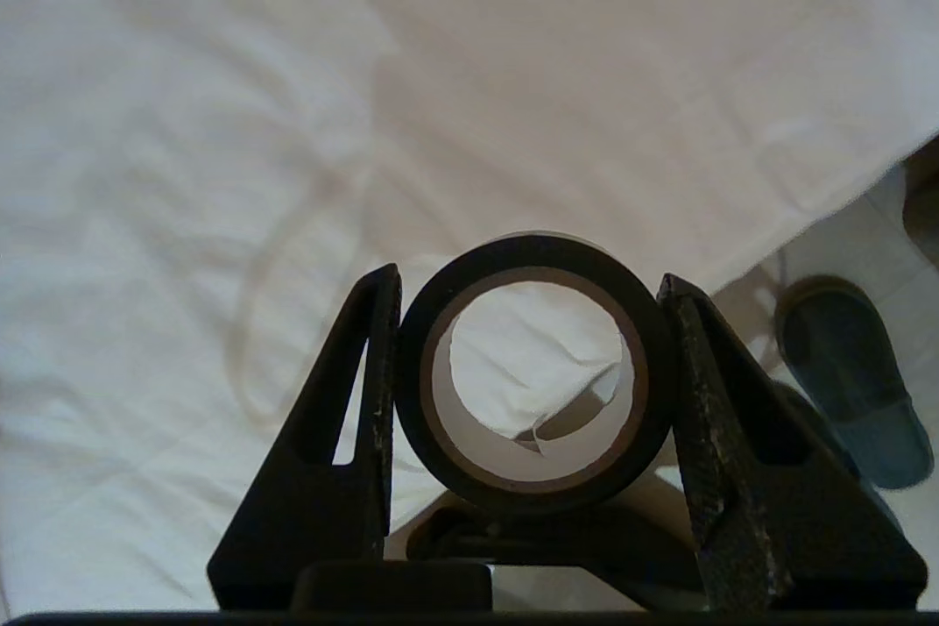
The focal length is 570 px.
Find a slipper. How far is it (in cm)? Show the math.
Position in the image: (847, 387)
Edges: (807, 277), (892, 489)
Apparent span = sqrt((892 - 807)**2 + (489 - 277)**2) = 228 px
Actual span ~ 25.6 cm
Depth = focal length * actual span / apparent span = 570 * 25.6 / 228 = 64.0 cm
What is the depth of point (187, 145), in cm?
19.7
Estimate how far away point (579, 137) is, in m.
0.167
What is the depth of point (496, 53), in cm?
16.3
